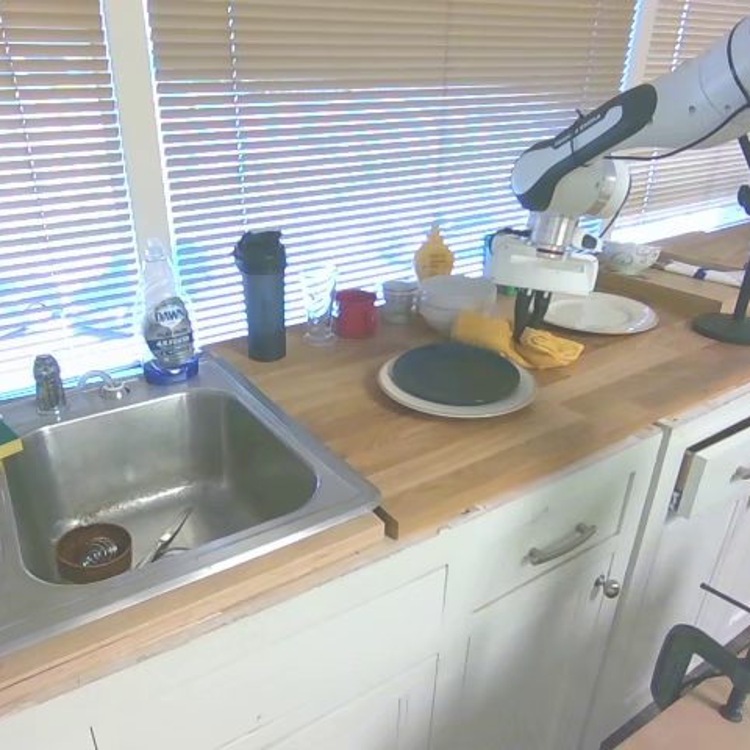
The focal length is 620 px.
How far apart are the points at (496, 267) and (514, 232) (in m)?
0.069
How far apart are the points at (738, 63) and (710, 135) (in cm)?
8.8
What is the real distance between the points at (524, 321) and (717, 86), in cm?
47.0
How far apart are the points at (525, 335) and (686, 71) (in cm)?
47.5
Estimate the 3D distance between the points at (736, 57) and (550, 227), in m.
0.376
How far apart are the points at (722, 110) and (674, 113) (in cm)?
5.0
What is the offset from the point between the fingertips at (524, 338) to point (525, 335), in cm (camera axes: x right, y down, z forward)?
-0.2, -0.5, -1.4
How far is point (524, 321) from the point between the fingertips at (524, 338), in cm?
3.7
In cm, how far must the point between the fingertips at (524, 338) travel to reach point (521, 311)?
5.1
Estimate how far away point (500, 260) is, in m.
1.047
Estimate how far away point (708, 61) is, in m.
0.693
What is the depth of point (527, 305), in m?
1.084
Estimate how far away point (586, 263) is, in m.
1.067
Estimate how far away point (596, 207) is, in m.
0.932
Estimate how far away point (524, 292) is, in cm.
107.8
